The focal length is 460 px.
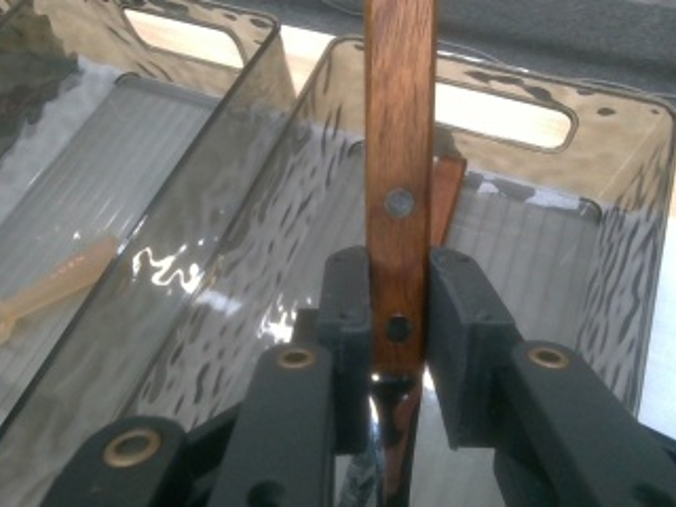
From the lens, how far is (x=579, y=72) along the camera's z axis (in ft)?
4.156

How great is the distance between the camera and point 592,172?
9.00 inches

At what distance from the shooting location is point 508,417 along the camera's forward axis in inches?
2.68

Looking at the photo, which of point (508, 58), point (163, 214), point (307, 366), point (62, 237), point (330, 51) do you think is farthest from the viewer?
point (508, 58)

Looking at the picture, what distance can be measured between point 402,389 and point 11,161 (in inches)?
12.29

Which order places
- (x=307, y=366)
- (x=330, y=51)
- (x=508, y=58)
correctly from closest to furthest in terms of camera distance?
(x=307, y=366) → (x=330, y=51) → (x=508, y=58)

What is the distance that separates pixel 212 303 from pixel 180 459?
13.2 cm

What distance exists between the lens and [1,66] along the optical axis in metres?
0.276

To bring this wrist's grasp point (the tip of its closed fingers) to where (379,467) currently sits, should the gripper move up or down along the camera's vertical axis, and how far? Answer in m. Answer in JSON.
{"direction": "down", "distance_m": 0.035}

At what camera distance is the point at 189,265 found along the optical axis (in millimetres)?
225

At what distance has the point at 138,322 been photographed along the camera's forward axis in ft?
0.667

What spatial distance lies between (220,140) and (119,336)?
9.7 centimetres

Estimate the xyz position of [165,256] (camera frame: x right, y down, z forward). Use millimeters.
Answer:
(-76, 1, 207)

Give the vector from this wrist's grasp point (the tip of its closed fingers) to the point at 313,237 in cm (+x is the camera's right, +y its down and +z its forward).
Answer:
(-2.7, -1.5, 14.5)

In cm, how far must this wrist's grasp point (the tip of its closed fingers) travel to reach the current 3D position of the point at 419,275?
2.7

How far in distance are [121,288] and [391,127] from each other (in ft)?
0.483

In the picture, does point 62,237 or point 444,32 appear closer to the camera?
point 62,237

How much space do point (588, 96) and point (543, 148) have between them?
39mm

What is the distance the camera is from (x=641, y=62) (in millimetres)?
1234

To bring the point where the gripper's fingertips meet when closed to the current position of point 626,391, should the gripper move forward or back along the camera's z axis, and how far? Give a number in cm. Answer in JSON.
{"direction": "forward", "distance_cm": 3.2}

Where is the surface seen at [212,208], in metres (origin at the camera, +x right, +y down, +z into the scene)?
(-0.061, -0.022, 0.228)

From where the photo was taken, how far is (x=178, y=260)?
217 mm

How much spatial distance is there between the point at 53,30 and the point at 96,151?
77 millimetres

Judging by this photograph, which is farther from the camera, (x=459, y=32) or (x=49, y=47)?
(x=459, y=32)

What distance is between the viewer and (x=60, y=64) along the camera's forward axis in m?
0.310

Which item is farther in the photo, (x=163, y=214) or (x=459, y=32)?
(x=459, y=32)

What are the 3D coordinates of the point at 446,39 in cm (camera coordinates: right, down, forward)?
(33.3, -65.5, 138.4)
